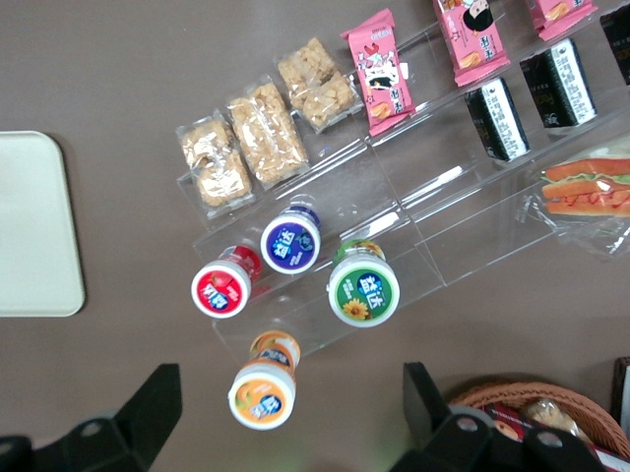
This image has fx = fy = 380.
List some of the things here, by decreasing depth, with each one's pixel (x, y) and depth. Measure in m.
1. white plastic tray: [40, 275]; 0.554 m
2. brown wicker basket: [593, 419]; 0.516 m
3. clear plastic display rack: [441, 211]; 0.505 m
4. packaged sandwich: [220, 177]; 0.455 m
5. packaged sandwich: [273, 147]; 0.452 m
6. packaged sandwich: [316, 87]; 0.442 m
7. pink snack packet: [387, 97]; 0.419 m
8. pink snack packet: [471, 33]; 0.398 m
9. red and white bottle: [222, 287]; 0.362 m
10. orange and white bottle: [262, 395]; 0.315 m
11. packaged sandwich: [585, 198]; 0.313 m

